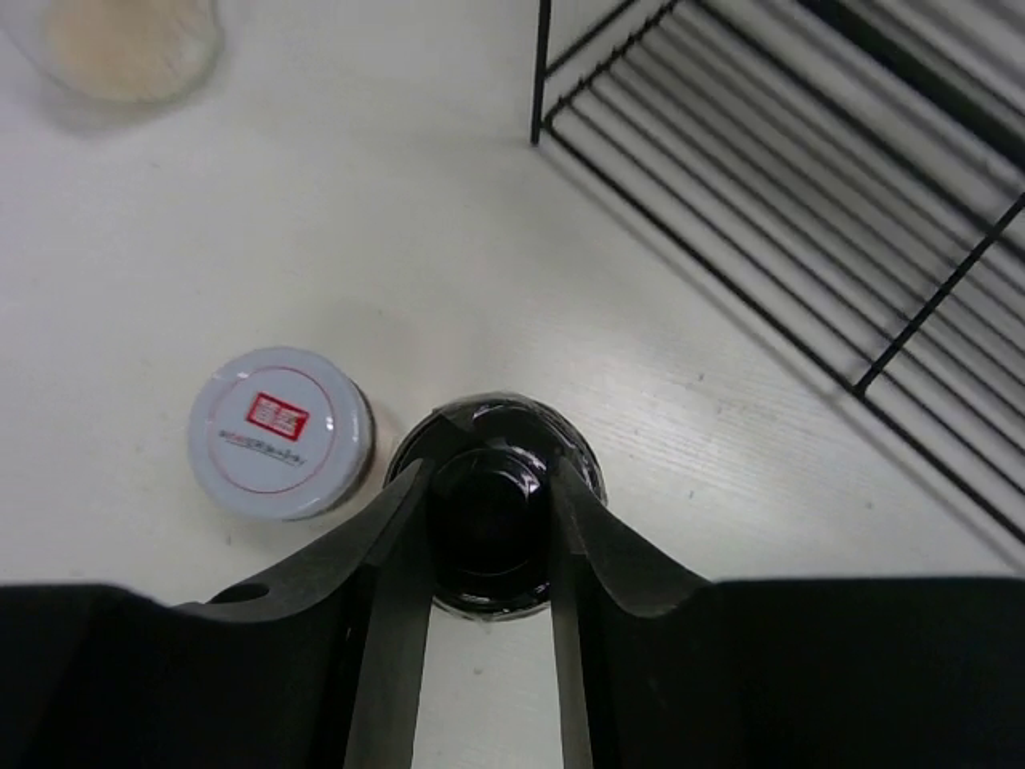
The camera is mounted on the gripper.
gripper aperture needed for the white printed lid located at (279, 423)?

6.3 centimetres

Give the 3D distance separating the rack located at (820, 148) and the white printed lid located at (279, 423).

32.0 centimetres

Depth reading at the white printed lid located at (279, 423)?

21.8 centimetres

